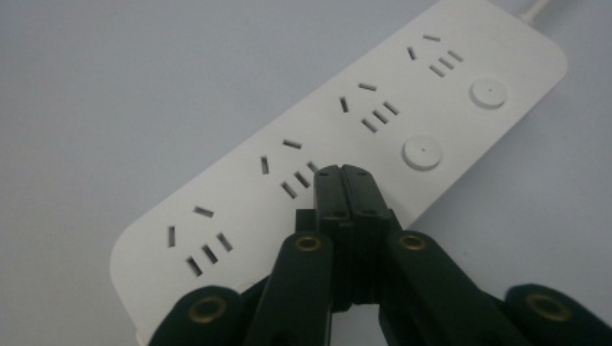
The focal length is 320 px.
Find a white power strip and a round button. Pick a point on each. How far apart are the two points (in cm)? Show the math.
White power strip: pixel (413, 111), depth ≈ 12.9 cm
Round button: pixel (422, 147), depth ≈ 12.1 cm
Difference in the image plane ≈ 1.6 cm
Depth difference = 12.9 - 12.1 = 0.8 cm
Distance = sqrt(difference in the image plane^2 + depth difference^2) = sqrt(1.6^2 + 0.8^2) = 1.8 cm
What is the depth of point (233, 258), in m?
0.107
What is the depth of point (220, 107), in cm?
17.1
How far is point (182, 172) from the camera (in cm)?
15.5
